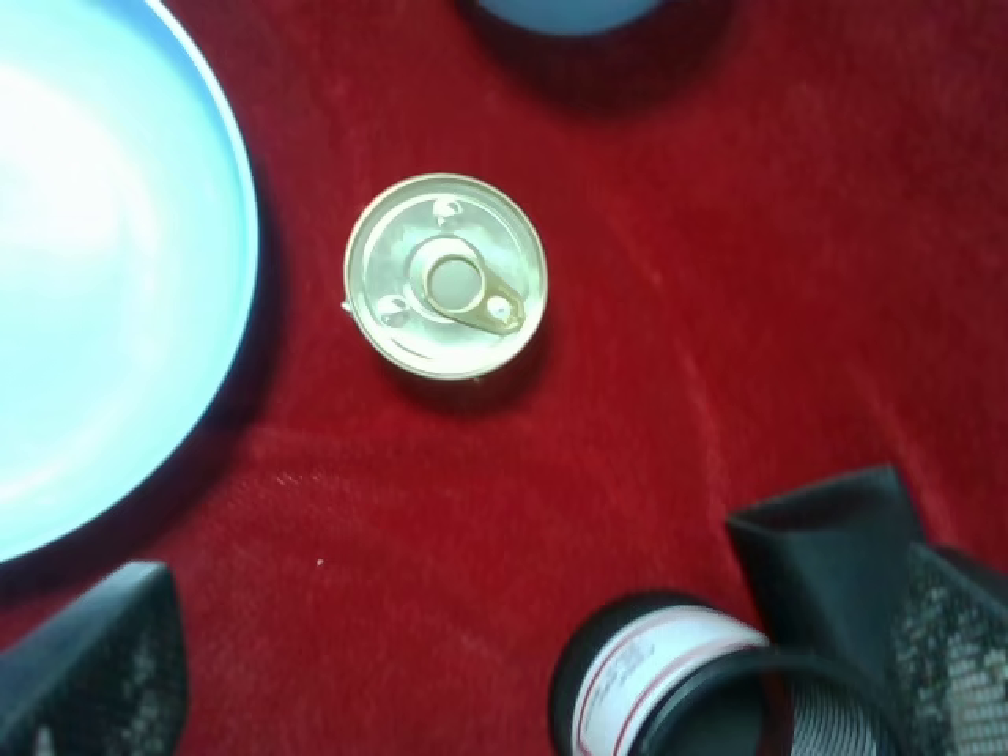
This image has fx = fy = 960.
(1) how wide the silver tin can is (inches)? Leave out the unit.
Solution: 2.6
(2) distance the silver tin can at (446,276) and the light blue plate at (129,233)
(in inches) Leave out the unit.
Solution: 4.2
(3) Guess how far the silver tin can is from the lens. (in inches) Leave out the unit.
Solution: 12.2
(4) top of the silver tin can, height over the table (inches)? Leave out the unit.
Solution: 1.5
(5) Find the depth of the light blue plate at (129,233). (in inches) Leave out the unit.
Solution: 12.6
